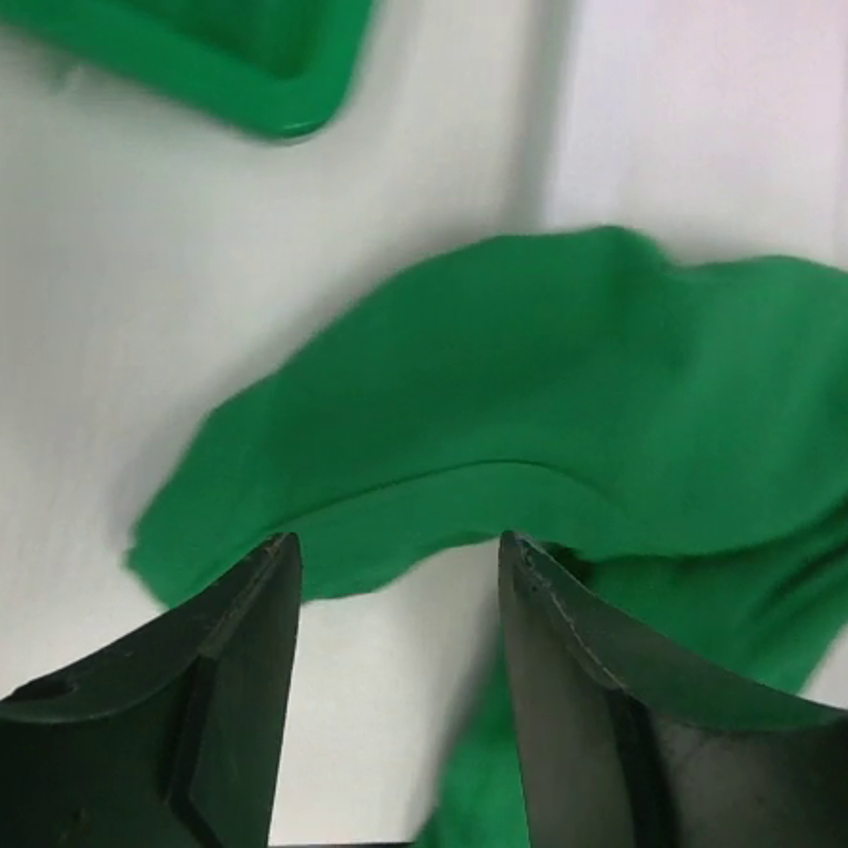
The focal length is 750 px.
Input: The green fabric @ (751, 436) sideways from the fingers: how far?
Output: 12.6 centimetres right
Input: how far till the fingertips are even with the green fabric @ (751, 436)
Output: 9.4 centimetres
